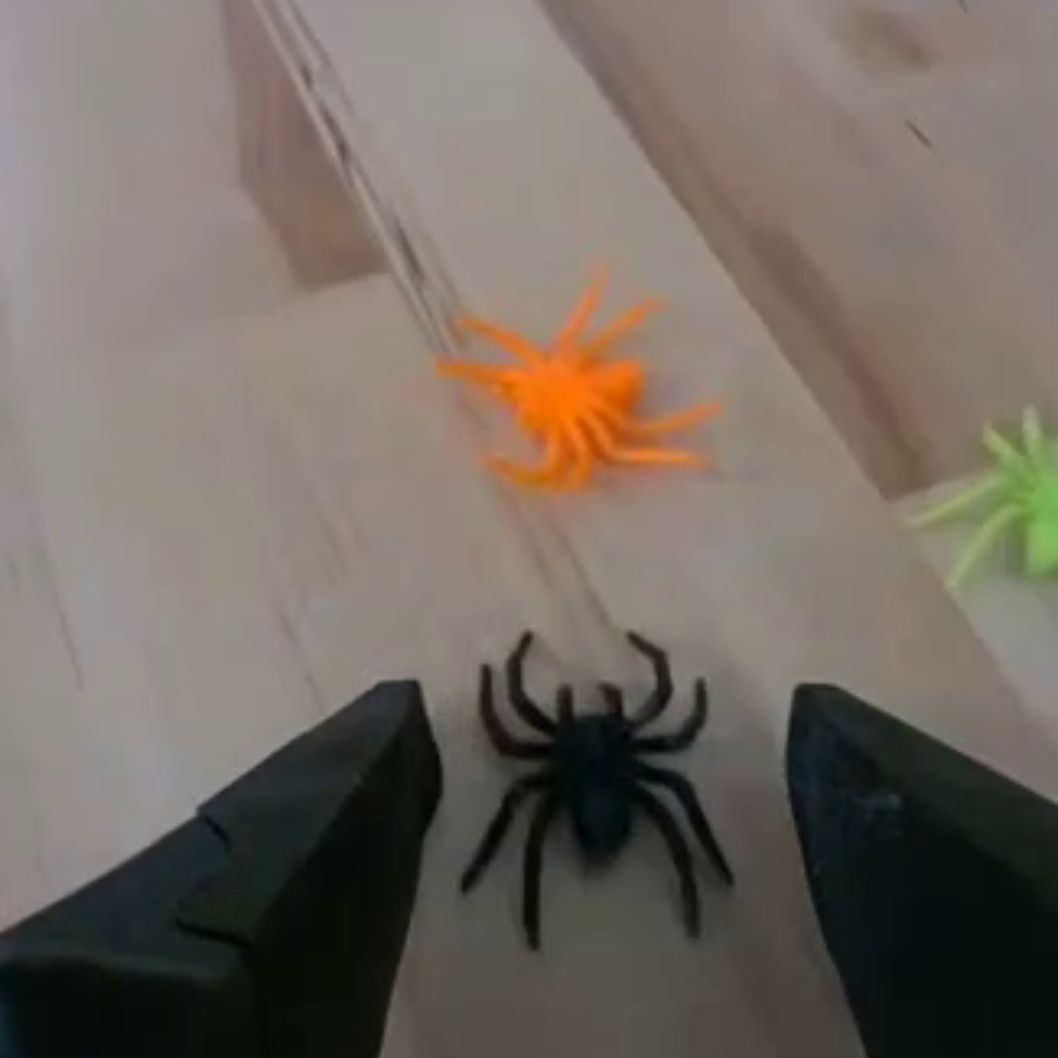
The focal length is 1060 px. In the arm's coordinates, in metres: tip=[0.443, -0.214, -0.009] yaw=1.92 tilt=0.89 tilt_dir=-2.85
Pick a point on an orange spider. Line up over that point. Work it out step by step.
Orange spider: pixel (574, 398)
Going straight down, the gripper lands at: (615, 747)
Offset right in the image ≈ -0.003 m
Offset up in the image ≈ 0.044 m
Image right, in the arm's axes = (cos(yaw), sin(yaw)) = (cos(1.92), sin(1.92)) = (-0.342, 0.940)
Image up, in the arm's axes = (-sin(yaw), cos(yaw)) = (-0.940, -0.342)
Move = offset right * image right + offset up * image up = -0.003 * (-0.342, 0.940) + 0.044 * (-0.940, -0.342) = (-0.040, -0.018) m
New position = tip + move = (0.443, -0.214) + (-0.040, -0.018) = (0.403, -0.232) m
Distance to move = sqrt((-0.040)^2 + (-0.018)^2) = 0.044 m
Lined up before moving (within 0.02 m)? 0.044 >= 0.02, so no
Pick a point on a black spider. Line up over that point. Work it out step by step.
Black spider: pixel (590, 789)
Going straight down, the gripper lands at: (615, 747)
Offset right in the image ≈ -0.003 m
Offset up in the image ≈ -0.004 m
Image right, in the arm's axes = (cos(yaw), sin(yaw)) = (cos(1.92), sin(1.92)) = (-0.342, 0.940)
Image up, in the arm's axes = (-sin(yaw), cos(yaw)) = (-0.940, -0.342)
Move = offset right * image right + offset up * image up = -0.003 * (-0.342, 0.940) + (-0.004) * (-0.940, -0.342) = (0.005, -0.001) m
New position = tip + move = (0.443, -0.214) + (0.005, -0.001) = (0.448, -0.215) m
Distance to move = sqrt(0.005^2 + (-0.001)^2) = 0.005 m
Lined up before moving (within 0.02 m)? 0.005 < 0.02, so yes
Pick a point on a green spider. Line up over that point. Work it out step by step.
Green spider: pixel (1049, 519)
Going straight down, the gripper lands at: (615, 747)
Offset right in the image ≈ 0.056 m
Offset up in the image ≈ 0.032 m
Image right, in the arm's axes = (cos(yaw), sin(yaw)) = (cos(1.92), sin(1.92)) = (-0.342, 0.940)
Image up, in the arm's axes = (-sin(yaw), cos(yaw)) = (-0.940, -0.342)
Move = offset right * image right + offset up * image up = 0.056 * (-0.342, 0.940) + 0.032 * (-0.940, -0.342) = (-0.049, 0.042) m
New position = tip + move = (0.443, -0.214) + (-0.049, 0.042) = (0.394, -0.172) m
Distance to move = sqrt((-0.049)^2 + 0.042^2) = 0.065 m
Lined up before moving (within 0.02 m)? 0.065 >= 0.02, so no
